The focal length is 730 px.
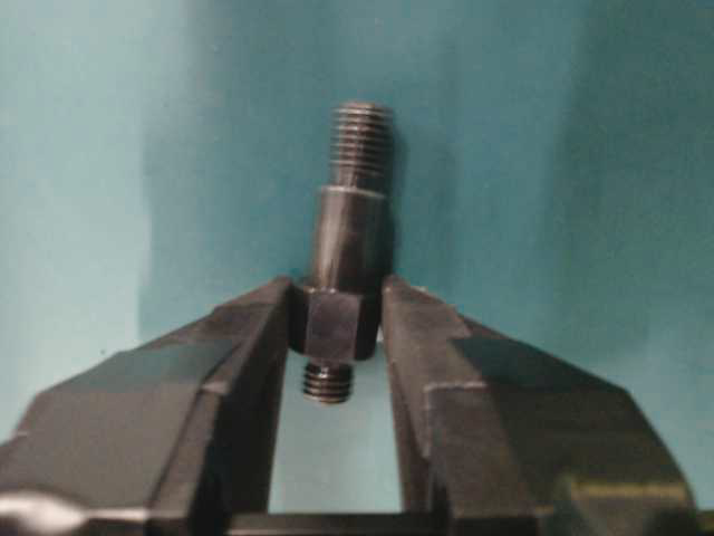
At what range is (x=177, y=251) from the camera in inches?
6.58

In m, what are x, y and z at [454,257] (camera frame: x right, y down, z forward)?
(0.024, -0.005, 0.169)

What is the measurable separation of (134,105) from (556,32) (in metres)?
0.092

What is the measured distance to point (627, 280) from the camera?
6.78 inches

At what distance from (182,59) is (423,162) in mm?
57

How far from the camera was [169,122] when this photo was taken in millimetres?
159

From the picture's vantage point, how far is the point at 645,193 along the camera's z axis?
0.166 m

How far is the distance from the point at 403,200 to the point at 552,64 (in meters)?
0.044

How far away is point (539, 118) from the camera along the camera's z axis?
0.161 metres

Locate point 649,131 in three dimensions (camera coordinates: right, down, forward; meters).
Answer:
(0.066, -0.033, 0.162)

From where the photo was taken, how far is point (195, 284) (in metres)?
0.169

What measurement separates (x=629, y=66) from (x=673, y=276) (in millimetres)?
50

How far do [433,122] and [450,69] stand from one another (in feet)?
0.038

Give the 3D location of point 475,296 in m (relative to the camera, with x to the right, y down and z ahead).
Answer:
(0.029, 0.004, 0.172)

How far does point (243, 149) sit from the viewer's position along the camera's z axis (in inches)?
6.33

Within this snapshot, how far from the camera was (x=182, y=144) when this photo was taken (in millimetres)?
160

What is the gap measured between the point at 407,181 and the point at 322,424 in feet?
0.207

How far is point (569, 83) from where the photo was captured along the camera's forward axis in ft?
0.520
